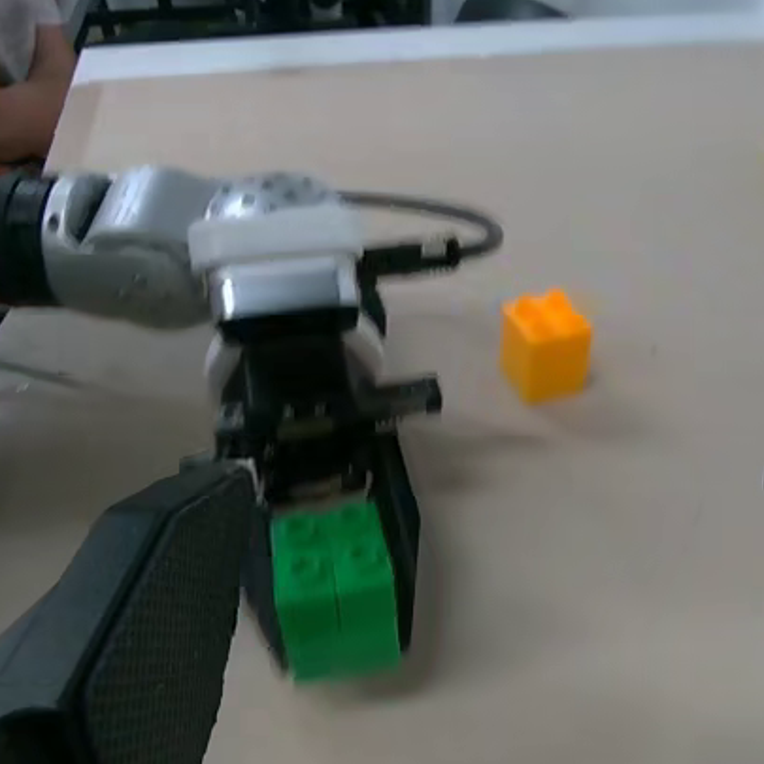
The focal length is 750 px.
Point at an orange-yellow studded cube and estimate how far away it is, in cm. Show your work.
Position in the image: (546, 331)
Edge pixels: (547, 293), (547, 398)
Span in pixels = 398 - 293 = 105 px
Actual span ~ 4.9 cm
Depth = focal length * actual span / span in pixels = 750 * 4.9 / 105 = 35.0 cm
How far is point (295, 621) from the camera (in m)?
0.206
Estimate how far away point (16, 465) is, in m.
0.306
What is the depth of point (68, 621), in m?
0.062
